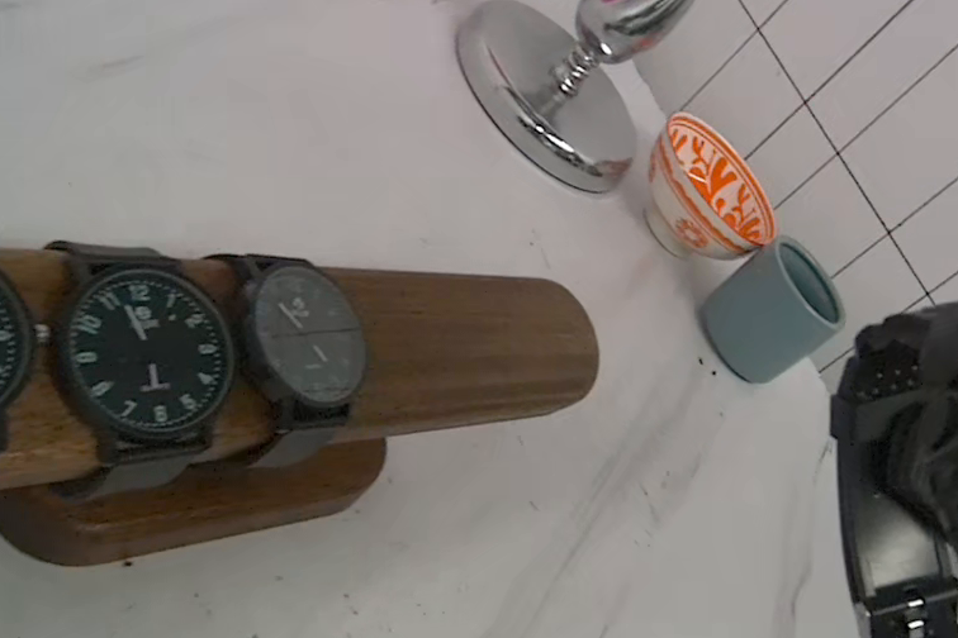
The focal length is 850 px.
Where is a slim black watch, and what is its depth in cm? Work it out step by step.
Position in the image: (302, 334)
Edge pixels: (283, 257), (316, 451)
Size in pixels = √((316 - 283)² + (451 - 257)²) = 197 px
True size ≈ 5.1 cm
Depth = focal length × true size / size in pixels = 850 × 5.1 / 197 = 22.0 cm
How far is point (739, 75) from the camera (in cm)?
80.2
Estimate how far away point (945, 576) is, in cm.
17.0
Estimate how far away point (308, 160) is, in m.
0.403
